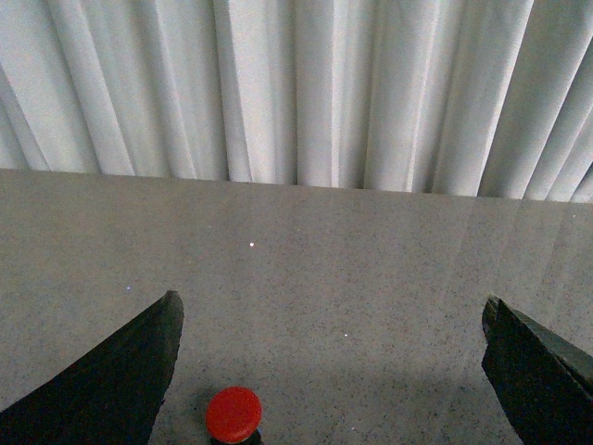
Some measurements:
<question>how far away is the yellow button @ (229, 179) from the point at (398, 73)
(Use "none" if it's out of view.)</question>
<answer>none</answer>
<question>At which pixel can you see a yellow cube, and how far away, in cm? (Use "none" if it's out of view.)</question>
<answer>none</answer>
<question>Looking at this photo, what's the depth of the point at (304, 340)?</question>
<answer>The point at (304, 340) appears at a camera distance of 38.4cm.</answer>
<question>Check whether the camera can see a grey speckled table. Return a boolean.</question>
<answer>true</answer>
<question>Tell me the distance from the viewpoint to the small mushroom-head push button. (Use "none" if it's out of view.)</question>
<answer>The range from the camera to the small mushroom-head push button is 24.4cm.</answer>
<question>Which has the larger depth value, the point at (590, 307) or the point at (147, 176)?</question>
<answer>Out of the point at (590, 307) and the point at (147, 176), the one further from the camera is the point at (147, 176).</answer>
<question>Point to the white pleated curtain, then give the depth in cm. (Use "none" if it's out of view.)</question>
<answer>(296, 83), 62.5cm</answer>
